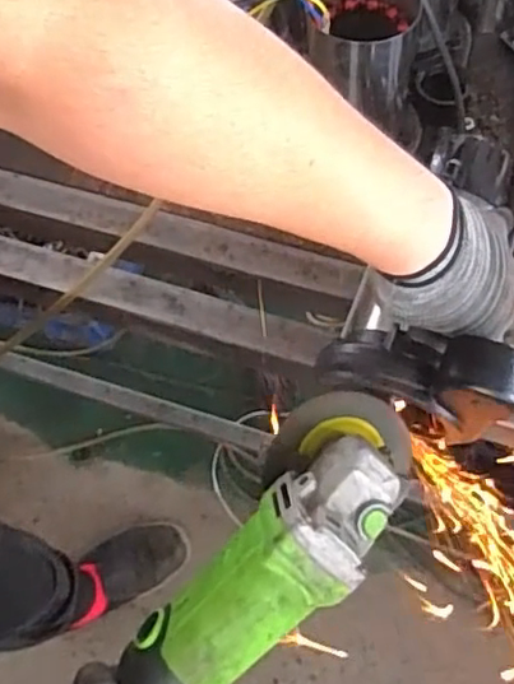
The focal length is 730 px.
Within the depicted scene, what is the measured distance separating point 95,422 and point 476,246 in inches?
43.05

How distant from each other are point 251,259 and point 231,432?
630 millimetres

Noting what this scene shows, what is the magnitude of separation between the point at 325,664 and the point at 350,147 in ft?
3.640

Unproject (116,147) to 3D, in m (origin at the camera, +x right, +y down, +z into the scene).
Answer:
(-0.053, -0.075, 0.273)

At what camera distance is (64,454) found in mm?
1416

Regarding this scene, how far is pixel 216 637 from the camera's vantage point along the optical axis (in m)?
0.479

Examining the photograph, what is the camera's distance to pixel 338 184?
0.329 meters

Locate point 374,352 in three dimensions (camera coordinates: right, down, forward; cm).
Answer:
(8.1, 0.5, 49.6)

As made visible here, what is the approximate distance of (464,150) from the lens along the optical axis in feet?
1.804

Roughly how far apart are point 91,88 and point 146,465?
3.914ft

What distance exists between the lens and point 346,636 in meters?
1.286

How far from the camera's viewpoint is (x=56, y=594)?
1180mm

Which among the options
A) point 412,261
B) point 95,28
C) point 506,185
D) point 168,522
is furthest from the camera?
point 168,522

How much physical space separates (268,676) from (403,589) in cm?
25.3

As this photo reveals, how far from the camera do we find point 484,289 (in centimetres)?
44.6

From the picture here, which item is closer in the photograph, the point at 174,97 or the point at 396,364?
the point at 174,97

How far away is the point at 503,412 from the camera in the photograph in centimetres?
46.4

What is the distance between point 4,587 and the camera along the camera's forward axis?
1143 mm

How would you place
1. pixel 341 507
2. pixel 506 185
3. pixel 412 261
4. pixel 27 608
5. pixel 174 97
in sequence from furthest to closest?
pixel 27 608
pixel 506 185
pixel 341 507
pixel 412 261
pixel 174 97

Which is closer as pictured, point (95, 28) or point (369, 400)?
point (95, 28)

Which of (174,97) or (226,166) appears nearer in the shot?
(174,97)

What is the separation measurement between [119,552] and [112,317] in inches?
30.09

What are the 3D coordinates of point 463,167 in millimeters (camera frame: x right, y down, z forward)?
(161, -136, 539)
